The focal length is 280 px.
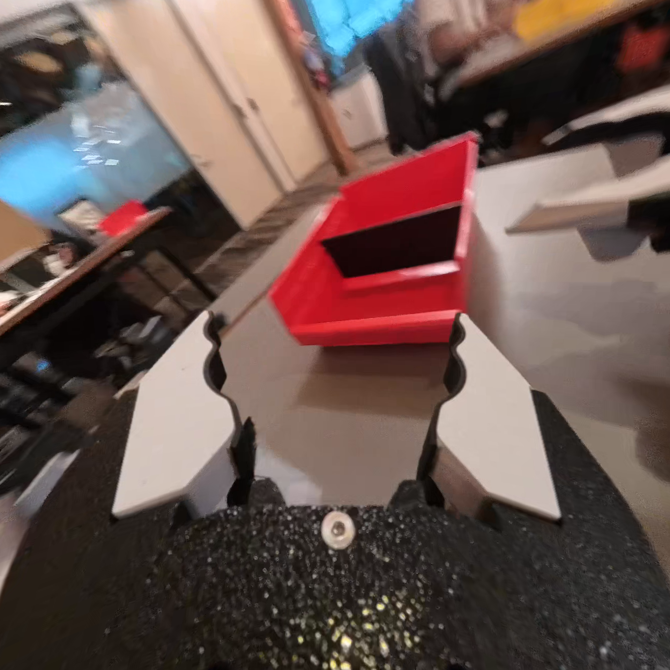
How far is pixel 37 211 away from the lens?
2.70 m

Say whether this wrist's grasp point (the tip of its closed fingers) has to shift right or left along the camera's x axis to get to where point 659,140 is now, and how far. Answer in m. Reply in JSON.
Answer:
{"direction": "right", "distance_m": 0.223}

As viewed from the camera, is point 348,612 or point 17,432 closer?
point 348,612

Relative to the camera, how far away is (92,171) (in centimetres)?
292.2

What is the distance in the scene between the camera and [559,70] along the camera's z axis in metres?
1.18

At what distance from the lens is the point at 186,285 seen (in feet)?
11.57

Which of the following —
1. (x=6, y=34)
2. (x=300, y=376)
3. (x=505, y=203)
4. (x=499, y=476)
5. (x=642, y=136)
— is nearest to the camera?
(x=499, y=476)

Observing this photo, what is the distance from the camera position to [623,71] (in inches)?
51.45

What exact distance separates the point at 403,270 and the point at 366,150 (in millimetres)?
4294

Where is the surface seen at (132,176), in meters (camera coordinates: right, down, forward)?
(-2.272, -1.776, 3.148)

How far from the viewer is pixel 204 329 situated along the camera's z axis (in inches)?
4.35

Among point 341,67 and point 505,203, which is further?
point 341,67

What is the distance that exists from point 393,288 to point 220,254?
3866 millimetres

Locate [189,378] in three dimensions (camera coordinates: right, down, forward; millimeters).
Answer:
(-45, 14, 87)

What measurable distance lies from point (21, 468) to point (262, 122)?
4848 millimetres

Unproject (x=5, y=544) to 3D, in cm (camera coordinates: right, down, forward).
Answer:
(-29.9, 18.9, 25.4)

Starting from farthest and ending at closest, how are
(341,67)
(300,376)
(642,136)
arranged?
1. (341,67)
2. (300,376)
3. (642,136)

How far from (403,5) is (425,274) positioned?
1907mm

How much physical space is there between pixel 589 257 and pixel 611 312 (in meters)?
0.08

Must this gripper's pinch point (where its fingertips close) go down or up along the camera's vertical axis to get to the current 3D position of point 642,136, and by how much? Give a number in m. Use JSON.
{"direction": "up", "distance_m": 0.124}

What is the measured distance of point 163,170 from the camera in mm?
3340

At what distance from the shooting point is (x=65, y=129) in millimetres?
2740

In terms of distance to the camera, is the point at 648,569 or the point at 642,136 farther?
the point at 642,136

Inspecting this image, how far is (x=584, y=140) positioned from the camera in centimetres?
21.9

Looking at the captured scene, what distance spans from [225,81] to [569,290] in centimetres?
482.6

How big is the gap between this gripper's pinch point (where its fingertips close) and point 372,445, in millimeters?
163

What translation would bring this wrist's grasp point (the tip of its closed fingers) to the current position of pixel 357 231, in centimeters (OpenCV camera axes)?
(2.9, -12.3, 22.2)
